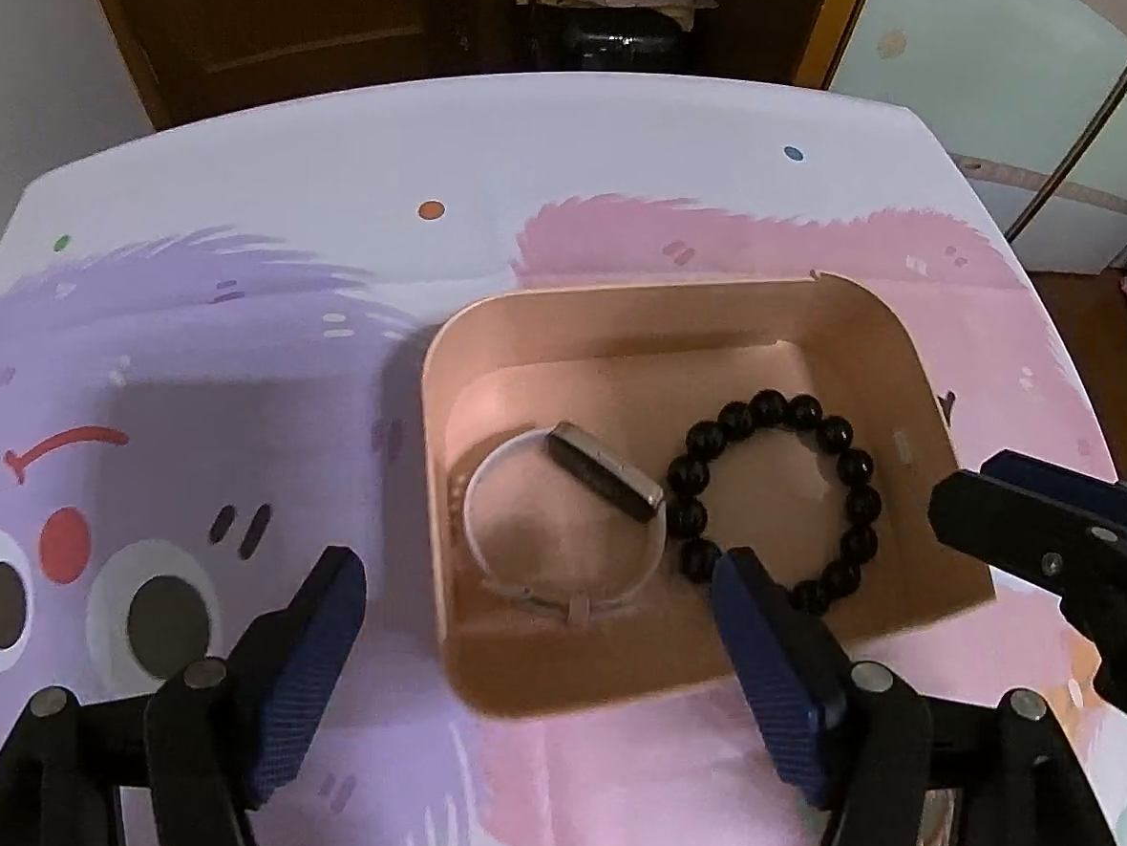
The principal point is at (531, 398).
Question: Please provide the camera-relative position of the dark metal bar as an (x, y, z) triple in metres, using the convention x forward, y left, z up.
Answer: (0.202, -0.018, -0.040)

